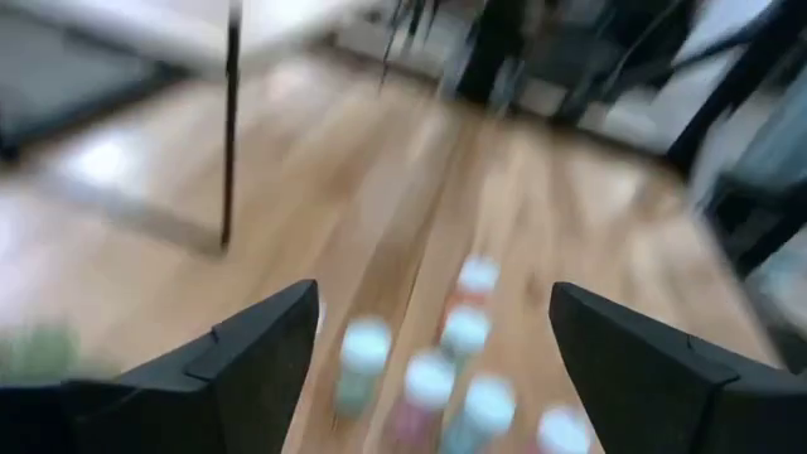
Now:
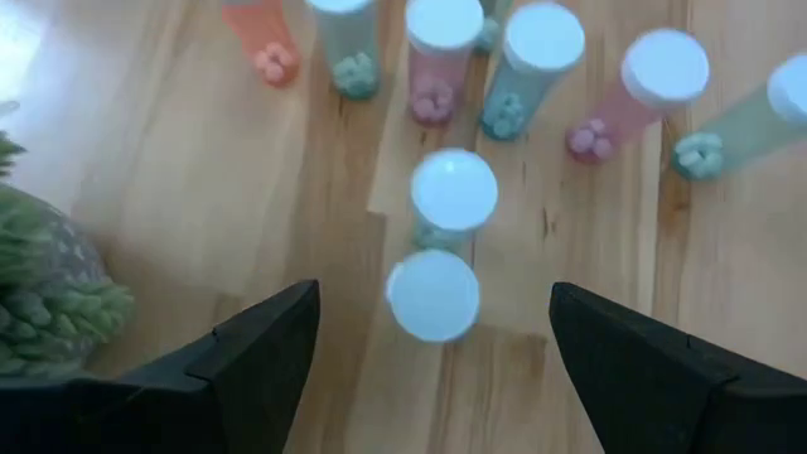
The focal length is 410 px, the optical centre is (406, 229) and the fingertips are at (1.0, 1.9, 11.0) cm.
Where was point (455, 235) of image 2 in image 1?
out of view
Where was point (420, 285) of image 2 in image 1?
out of view
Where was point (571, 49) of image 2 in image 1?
[504, 420]
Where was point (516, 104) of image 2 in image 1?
[461, 445]
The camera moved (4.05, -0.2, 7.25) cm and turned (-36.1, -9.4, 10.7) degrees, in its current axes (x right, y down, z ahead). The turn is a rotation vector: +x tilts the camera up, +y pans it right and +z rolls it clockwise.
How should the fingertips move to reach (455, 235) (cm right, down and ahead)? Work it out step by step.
In image 1: out of view, so can't triangulate
Depth by eye ≈ 12.9 cm
Right of the camera = (x - centre x) · depth / focal length = (455 - 406) · 12.9 / 410 = 1.5 cm
Down from the camera = (y - centre y) · depth / focal length = (235 - 229) · 12.9 / 410 = 0.2 cm
From the fingertips = (right, down, depth) - fingertips = (1.5, 0.2, 12.9) - (1.0, 1.9, 11.0) = (0.5, -1.7, 1.9) cm
If I closed now, would that point be between the fingertips? no
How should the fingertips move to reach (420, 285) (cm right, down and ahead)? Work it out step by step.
In image 1: out of view, so can't triangulate
Depth by eye ≈ 11.5 cm
Right of the camera = (x - centre x) · depth / focal length = (420 - 406) · 11.5 / 410 = 0.4 cm
Down from the camera = (y - centre y) · depth / focal length = (285 - 229) · 11.5 / 410 = 1.6 cm
From the fingertips = (right, down, depth) - fingertips = (0.4, 1.6, 11.5) - (1.0, 1.9, 11.0) = (-0.6, -0.3, 0.5) cm
If I closed now, would that point be between the fingertips? maybe
